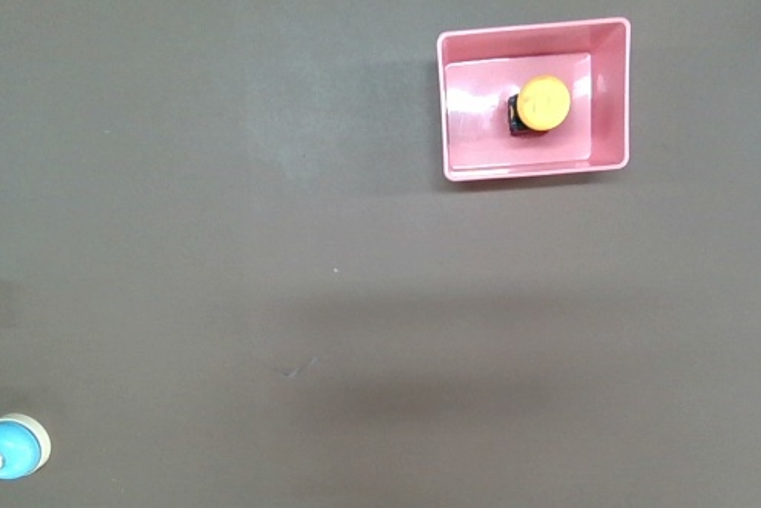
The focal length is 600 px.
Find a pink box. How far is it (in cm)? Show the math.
Pixel: (487, 63)
Endpoints: (442, 107), (628, 92)
Span in pixels = √((628 − 442)² + (107 − 92)²) = 187 px
Real span ≈ 15.4 cm
Depth = focal length × real span / span in pixels = 600 × 15.4 / 187 = 49.4 cm
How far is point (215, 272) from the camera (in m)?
0.557
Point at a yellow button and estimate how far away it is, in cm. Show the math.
Pixel: (543, 97)
Endpoints: (524, 122), (563, 83)
Span in pixels = √((563 − 524)² + (122 − 83)²) = 55 px
Real span ≈ 4.0 cm
Depth = focal length × real span / span in pixels = 600 × 4.0 / 55 = 43.6 cm
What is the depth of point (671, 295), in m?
0.556
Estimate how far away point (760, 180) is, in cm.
53.0
